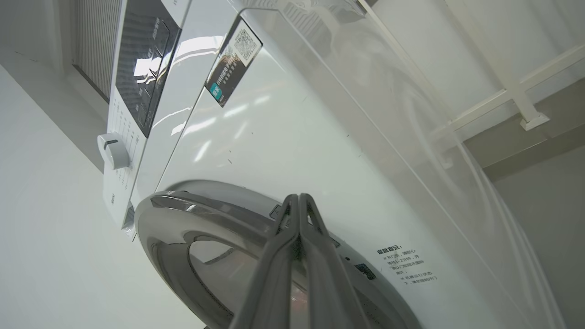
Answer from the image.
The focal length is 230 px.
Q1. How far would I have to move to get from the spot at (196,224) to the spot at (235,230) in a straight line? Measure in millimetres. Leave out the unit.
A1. 41

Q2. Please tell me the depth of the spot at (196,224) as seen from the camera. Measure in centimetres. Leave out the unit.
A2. 17.7

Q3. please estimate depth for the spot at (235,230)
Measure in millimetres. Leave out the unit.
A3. 159

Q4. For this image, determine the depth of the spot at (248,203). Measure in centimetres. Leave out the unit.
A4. 17.5

